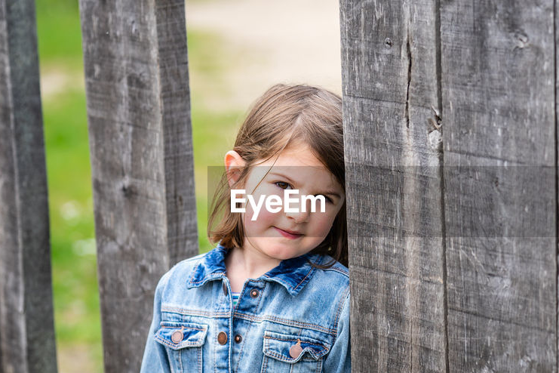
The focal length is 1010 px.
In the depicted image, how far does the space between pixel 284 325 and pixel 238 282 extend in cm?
14

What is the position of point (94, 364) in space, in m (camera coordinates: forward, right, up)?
(4.52, -0.81, -0.78)

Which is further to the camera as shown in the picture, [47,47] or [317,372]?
[47,47]

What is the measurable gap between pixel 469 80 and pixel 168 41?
0.78 meters

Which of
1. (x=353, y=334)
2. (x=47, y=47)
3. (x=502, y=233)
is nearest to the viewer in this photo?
(x=502, y=233)

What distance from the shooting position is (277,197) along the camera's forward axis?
1.79 meters

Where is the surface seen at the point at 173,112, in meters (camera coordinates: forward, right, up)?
(2.06, -0.21, 0.15)

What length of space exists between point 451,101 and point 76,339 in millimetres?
3576

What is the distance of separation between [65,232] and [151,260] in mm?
3958

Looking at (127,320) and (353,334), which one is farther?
(127,320)

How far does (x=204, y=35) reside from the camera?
10875mm

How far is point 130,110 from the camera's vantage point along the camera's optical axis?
2112 mm

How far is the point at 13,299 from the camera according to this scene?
2.57m

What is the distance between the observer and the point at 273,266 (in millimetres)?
1864

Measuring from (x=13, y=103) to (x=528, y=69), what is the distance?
1.44 meters

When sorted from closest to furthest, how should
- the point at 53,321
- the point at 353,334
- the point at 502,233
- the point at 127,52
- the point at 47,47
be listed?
1. the point at 502,233
2. the point at 353,334
3. the point at 127,52
4. the point at 53,321
5. the point at 47,47

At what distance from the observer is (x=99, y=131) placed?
2.20 m

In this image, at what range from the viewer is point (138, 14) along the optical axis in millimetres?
2036

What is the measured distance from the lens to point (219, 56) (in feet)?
32.4

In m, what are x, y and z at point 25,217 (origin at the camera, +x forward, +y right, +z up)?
(2.48, -0.61, -0.07)

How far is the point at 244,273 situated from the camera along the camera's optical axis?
1879 millimetres

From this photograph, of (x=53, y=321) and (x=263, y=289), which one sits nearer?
(x=263, y=289)

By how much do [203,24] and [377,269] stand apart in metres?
10.1
